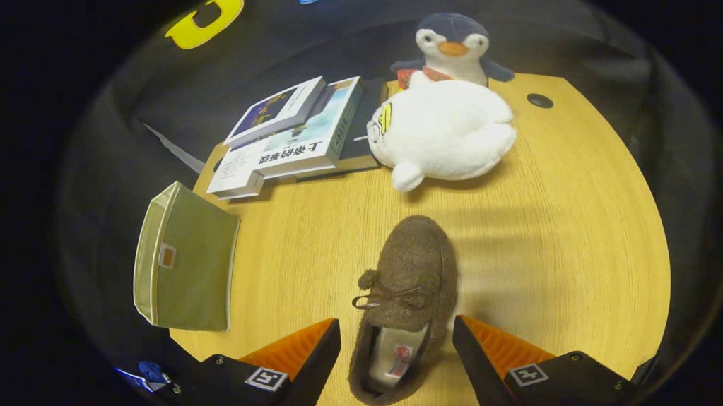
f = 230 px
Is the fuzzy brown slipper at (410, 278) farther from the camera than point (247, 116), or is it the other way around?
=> point (247, 116)
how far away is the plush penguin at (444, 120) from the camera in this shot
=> approx. 22.4 centimeters
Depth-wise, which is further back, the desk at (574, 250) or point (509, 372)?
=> the desk at (574, 250)
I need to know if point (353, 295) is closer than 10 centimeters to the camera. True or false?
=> false
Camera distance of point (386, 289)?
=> approx. 20.6 centimeters
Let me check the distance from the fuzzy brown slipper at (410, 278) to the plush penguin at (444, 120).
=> approx. 19.1 centimeters
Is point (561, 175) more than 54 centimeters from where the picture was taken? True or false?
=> false
